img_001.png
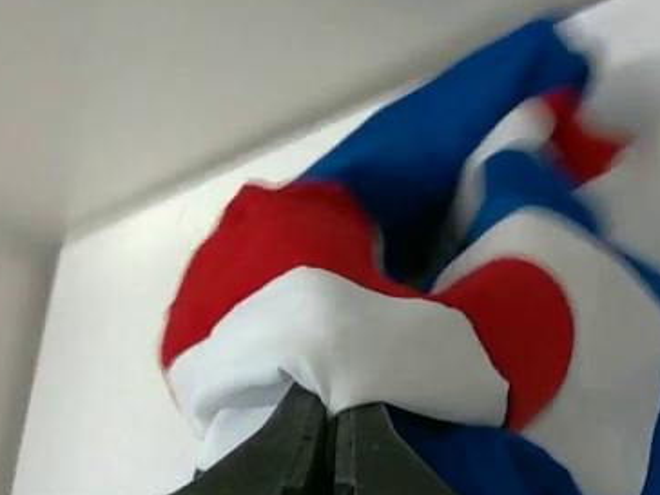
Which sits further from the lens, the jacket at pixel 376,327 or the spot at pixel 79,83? The spot at pixel 79,83
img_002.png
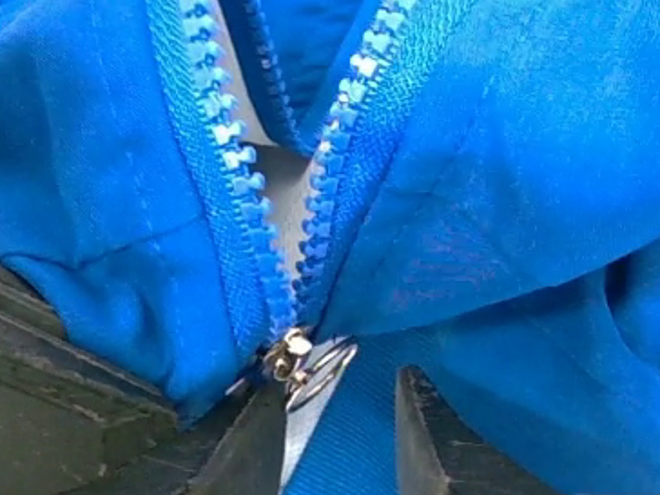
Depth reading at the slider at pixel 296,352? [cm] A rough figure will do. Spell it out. Twelve centimetres
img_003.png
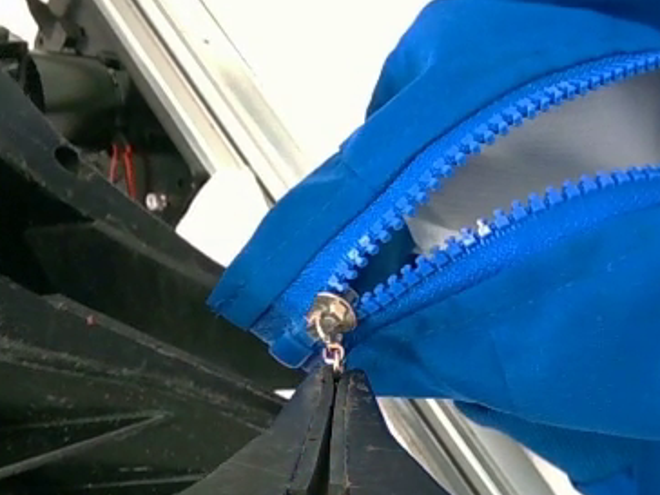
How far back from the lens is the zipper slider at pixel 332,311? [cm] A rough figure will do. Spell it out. Fourteen centimetres
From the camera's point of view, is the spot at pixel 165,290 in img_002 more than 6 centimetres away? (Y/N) Y
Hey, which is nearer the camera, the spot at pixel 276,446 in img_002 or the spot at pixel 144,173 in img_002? The spot at pixel 144,173 in img_002
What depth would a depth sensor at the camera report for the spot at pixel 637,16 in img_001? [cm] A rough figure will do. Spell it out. Fifty-six centimetres
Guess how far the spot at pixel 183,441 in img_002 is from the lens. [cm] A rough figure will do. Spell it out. Ten centimetres
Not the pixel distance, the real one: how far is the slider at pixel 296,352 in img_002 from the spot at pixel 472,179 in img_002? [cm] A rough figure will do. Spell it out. Four centimetres
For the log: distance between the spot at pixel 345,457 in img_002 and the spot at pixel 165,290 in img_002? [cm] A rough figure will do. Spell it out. Eleven centimetres
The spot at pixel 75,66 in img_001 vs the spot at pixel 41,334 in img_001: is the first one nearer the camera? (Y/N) Y
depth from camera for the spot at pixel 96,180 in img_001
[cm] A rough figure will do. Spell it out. Eighty-five centimetres
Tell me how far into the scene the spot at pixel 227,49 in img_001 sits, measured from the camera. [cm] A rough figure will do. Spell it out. Sixty-six centimetres
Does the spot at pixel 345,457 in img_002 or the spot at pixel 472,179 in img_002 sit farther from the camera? The spot at pixel 345,457 in img_002
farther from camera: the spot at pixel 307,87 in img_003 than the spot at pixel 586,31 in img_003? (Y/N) Y
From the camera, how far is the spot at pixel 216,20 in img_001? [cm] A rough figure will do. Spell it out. Sixty-three centimetres
